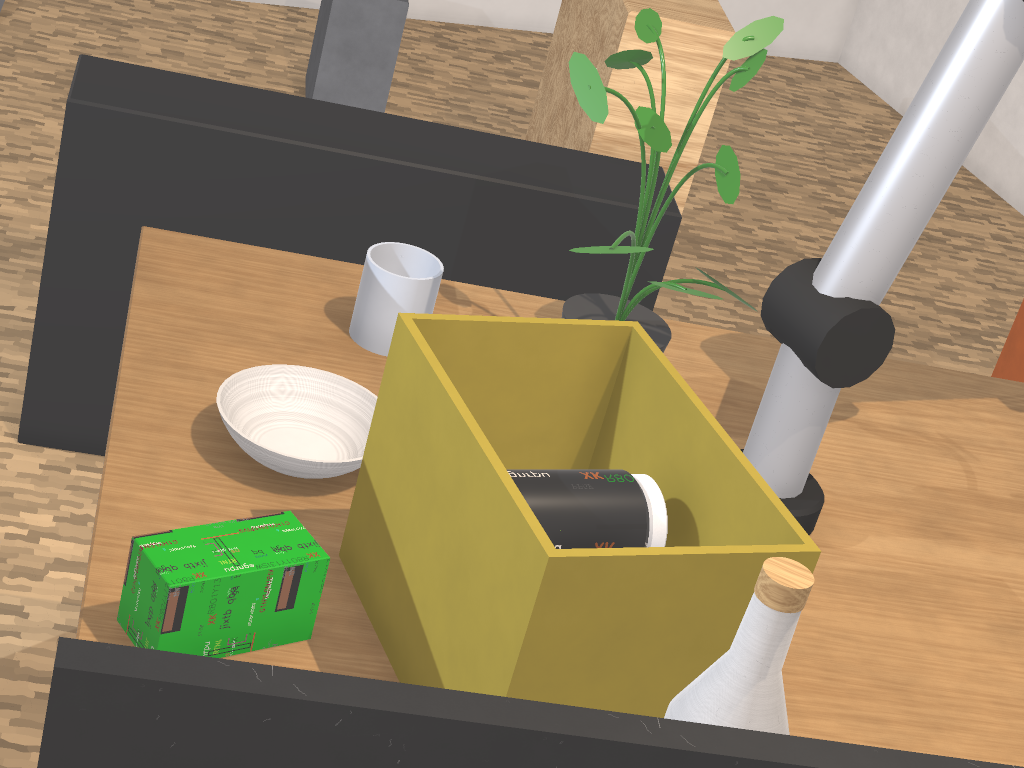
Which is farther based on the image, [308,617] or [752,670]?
[308,617]

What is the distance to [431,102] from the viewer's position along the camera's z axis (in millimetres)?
4532

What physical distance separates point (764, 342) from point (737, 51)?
0.46 metres

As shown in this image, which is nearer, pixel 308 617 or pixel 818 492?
pixel 308 617

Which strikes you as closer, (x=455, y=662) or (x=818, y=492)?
(x=455, y=662)

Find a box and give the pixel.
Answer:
[223,586]

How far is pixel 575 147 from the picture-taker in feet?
10.06

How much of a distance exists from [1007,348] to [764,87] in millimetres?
2195

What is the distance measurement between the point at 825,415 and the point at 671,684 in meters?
0.45

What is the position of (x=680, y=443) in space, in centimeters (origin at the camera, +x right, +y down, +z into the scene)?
(12.4, 4.4, 144.1)

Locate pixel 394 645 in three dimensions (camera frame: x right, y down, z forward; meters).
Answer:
(-0.086, 0.191, 1.429)

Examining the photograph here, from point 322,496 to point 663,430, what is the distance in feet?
1.01

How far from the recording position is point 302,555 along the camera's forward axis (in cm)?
139.4

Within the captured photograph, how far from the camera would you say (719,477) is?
139.1 cm

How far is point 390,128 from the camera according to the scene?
284.1 cm

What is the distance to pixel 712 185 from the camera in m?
4.51

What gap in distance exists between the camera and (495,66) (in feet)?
15.90

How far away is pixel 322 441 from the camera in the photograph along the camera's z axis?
167.0 cm
